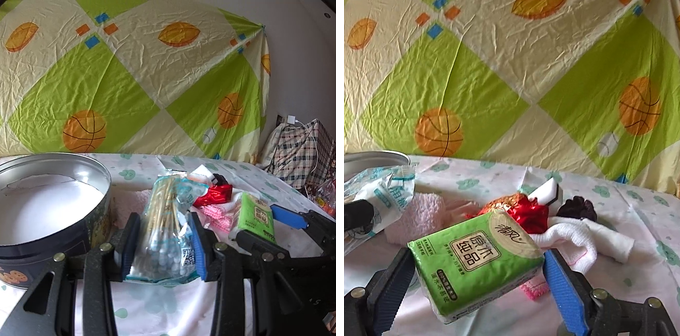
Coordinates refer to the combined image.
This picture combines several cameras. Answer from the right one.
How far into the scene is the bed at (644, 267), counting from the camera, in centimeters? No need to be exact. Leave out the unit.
20
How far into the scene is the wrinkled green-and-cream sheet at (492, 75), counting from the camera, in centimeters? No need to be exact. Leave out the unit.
48
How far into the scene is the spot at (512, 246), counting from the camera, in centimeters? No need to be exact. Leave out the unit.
11
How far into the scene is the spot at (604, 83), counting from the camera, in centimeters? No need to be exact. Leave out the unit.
47
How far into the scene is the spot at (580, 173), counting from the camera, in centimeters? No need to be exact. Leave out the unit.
55
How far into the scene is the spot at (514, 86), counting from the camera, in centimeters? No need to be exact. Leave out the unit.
49
